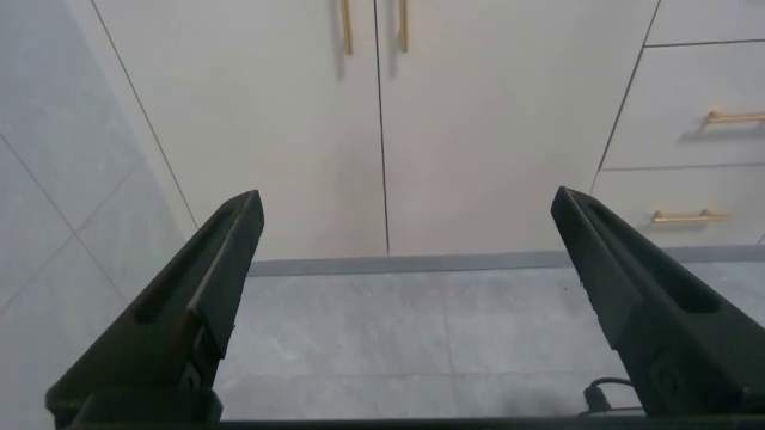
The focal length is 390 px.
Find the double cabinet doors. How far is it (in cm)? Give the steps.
Pixel: (373, 108)
Edge pixels: (154, 129), (611, 129)
Size in pixels = 611 - 154 = 457 px
Real size ≈ 80.9 cm
Depth = focal length × real size / size in pixels = 390 × 80.9 / 457 = 69.0 cm
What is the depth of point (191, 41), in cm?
57.9
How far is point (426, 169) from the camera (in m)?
0.744
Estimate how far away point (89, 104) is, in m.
0.573
